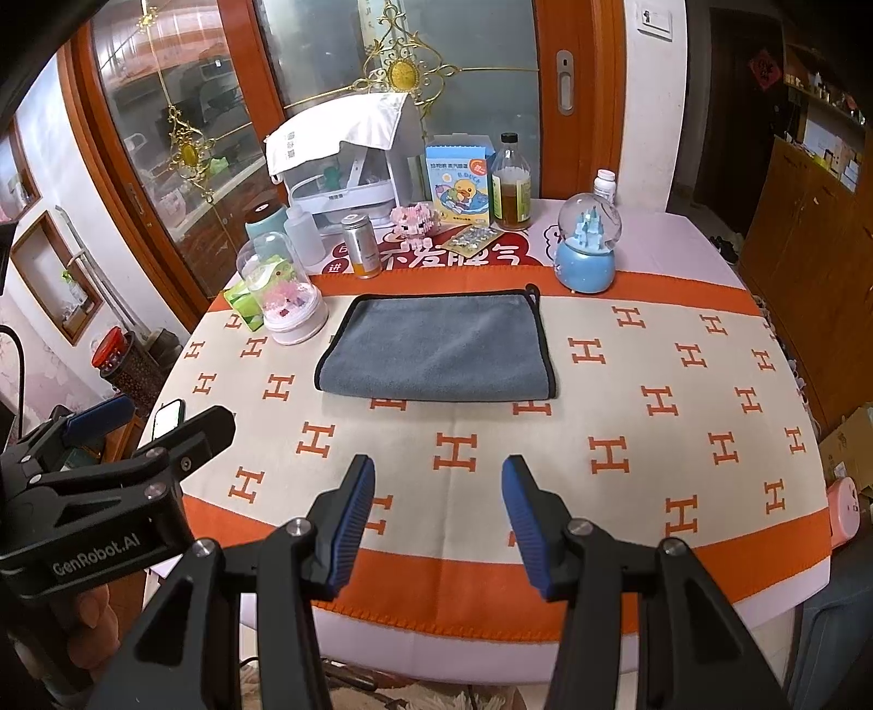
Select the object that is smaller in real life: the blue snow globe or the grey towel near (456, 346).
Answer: The blue snow globe.
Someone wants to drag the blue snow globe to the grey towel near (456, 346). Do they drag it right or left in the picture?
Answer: Left.
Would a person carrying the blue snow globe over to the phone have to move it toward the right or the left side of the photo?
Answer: Left.
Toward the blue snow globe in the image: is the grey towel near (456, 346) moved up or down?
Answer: Up.
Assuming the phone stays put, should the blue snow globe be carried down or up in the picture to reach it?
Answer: Down.
